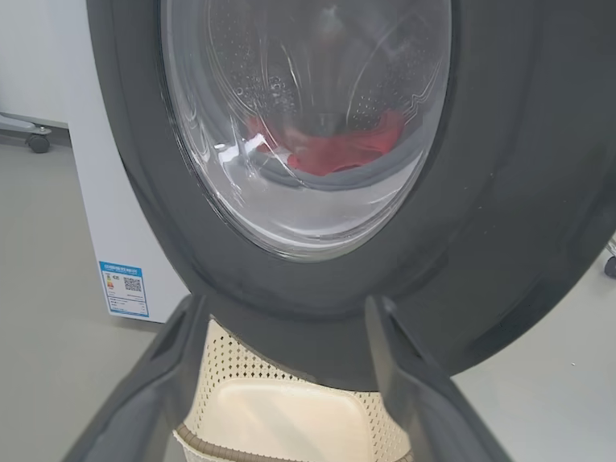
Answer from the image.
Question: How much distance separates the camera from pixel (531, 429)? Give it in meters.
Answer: 0.610 meters

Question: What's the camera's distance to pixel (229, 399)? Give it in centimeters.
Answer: 55.7 centimeters

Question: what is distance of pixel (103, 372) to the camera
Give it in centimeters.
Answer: 56.9 centimeters

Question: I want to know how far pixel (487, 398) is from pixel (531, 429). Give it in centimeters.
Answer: 7.6 centimeters

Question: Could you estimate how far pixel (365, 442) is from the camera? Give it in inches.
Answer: 20.9 inches

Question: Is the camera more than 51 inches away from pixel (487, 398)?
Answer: no

